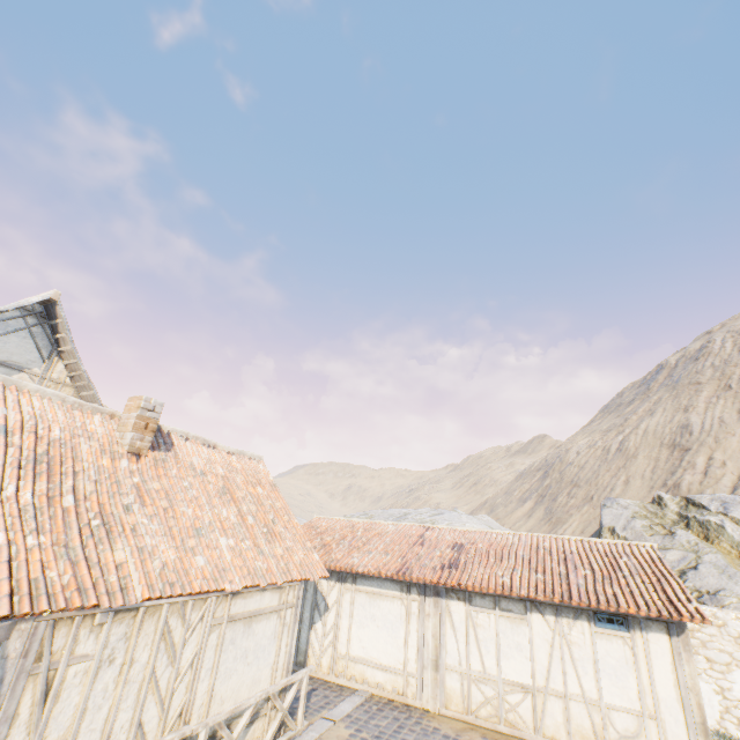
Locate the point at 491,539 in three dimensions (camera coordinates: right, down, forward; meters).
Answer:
(4.14, 5.75, 12.55)

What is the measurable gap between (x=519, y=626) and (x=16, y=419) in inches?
463

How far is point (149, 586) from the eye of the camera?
5.57m

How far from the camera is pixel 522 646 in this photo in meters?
9.36

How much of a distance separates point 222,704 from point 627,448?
186 feet

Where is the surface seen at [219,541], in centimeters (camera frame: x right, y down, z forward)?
(-305, 347, 747)

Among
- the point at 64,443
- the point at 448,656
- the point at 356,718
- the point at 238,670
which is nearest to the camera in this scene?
the point at 64,443

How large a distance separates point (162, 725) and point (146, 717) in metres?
0.35

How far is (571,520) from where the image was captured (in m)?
42.8

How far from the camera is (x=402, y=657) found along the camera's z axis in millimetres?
10352

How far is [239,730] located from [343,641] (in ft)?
17.4

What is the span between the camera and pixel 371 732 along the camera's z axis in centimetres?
834

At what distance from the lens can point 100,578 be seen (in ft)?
16.7

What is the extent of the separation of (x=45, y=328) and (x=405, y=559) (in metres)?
13.4

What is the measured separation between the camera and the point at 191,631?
6086mm

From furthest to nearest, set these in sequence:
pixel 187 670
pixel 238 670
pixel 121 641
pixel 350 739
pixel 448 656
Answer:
pixel 448 656 → pixel 350 739 → pixel 238 670 → pixel 187 670 → pixel 121 641

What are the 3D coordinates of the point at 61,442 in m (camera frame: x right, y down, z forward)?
(-5.35, 1.25, 6.42)

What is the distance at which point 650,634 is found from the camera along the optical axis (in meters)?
8.51

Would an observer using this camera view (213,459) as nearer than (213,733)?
No

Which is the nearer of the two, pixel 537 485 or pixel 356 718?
pixel 356 718

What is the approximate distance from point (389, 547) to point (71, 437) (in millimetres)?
9605

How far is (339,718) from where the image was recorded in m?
8.71

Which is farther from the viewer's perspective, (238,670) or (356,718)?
(356,718)
